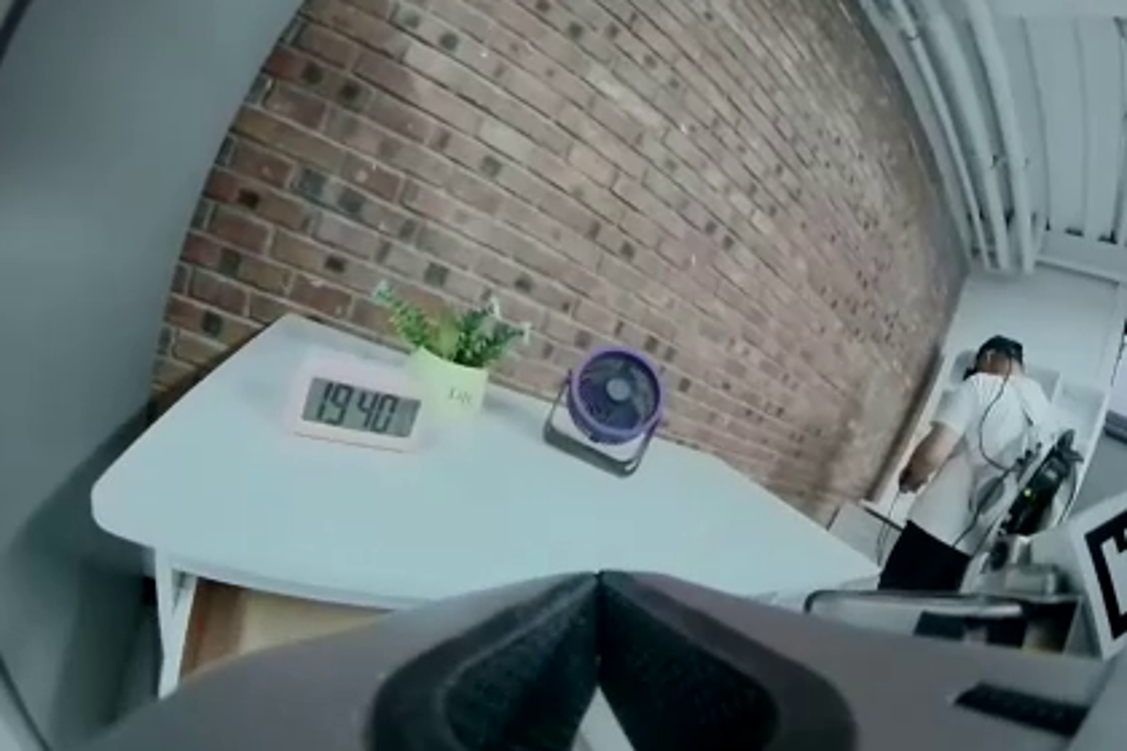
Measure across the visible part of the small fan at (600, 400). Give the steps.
True size ≈ 15.5 cm
Endpoints: (565, 383), (656, 429)
Apparent size = √((656 − 565)² + (429 − 383)²) = 102 px
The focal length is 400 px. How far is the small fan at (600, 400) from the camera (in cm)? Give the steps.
Distance = focal length × true size ÷ apparent size = 400 × 15.5 ÷ 102 = 60.8 cm
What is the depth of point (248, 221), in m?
0.533
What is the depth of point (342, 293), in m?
0.652
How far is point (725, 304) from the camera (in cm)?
110.7
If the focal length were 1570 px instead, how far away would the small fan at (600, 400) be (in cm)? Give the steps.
Distance = focal length × true size ÷ apparent size = 1570 × 15.5 ÷ 102 = 238.6 cm
